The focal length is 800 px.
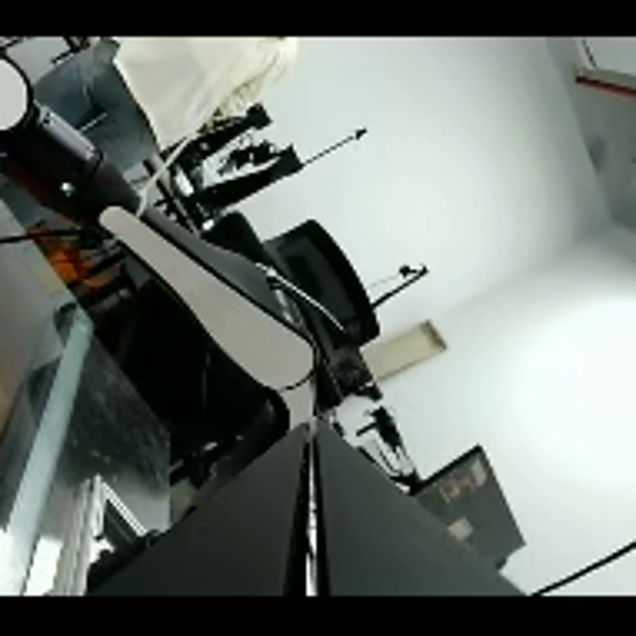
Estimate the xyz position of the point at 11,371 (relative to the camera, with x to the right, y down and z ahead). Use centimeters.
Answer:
(-34.9, 6.1, 90.6)

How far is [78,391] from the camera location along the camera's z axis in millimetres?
1085

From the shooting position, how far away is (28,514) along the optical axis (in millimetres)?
780

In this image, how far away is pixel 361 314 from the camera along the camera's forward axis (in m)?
1.822

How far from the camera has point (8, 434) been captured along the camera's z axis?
0.827 m

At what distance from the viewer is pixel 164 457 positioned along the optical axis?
4.282ft

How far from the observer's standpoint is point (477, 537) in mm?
1938

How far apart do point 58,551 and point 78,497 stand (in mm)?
110

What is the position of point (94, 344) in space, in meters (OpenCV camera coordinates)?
(-0.351, 0.042, 1.254)

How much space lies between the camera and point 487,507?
1.856m

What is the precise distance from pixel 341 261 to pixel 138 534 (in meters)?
0.876

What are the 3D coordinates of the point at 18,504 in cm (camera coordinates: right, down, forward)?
(-29.1, 18.2, 77.2)

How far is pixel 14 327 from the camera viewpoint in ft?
3.202

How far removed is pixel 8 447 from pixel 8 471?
1.21 inches

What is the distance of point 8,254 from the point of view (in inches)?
42.41

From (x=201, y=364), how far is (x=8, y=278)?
2.052ft

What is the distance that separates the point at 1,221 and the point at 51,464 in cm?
39.9

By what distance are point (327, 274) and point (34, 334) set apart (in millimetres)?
814
